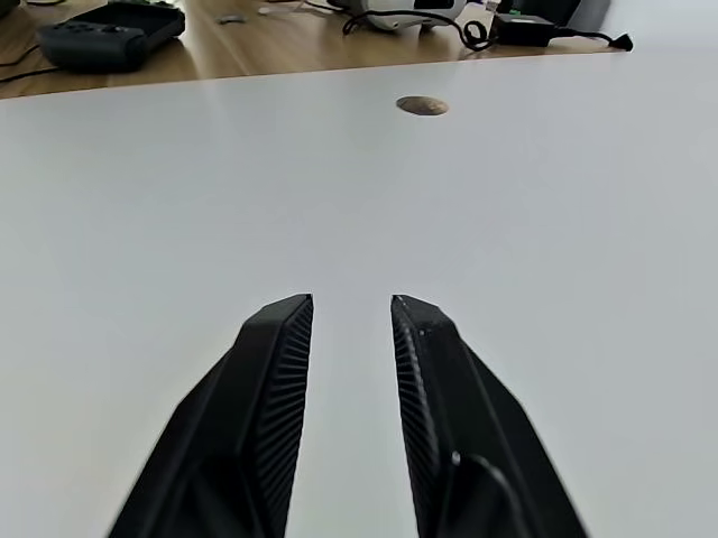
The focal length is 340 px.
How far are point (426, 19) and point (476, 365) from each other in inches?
25.27

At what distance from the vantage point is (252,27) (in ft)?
1.666

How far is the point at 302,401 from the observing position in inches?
2.98

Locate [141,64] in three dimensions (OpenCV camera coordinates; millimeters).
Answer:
(-235, -238, 362)

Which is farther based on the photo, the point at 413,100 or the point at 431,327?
the point at 413,100

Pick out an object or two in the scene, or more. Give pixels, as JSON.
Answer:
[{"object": "wooden desk", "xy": [259, 38]}]

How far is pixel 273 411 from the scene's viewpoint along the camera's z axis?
61 millimetres

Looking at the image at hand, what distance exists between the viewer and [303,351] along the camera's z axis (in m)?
0.079

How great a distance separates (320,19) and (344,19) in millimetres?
43

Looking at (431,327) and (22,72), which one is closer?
(431,327)

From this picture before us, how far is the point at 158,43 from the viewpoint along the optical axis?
0.398m

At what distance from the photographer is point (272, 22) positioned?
534 mm

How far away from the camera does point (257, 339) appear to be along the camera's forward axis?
0.229 ft

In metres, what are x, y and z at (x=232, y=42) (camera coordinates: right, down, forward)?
(-0.172, -0.328, 0.454)

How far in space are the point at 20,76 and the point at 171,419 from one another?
48.4 centimetres

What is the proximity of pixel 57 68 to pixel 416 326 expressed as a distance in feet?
1.632

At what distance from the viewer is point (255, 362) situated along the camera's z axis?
0.211 feet
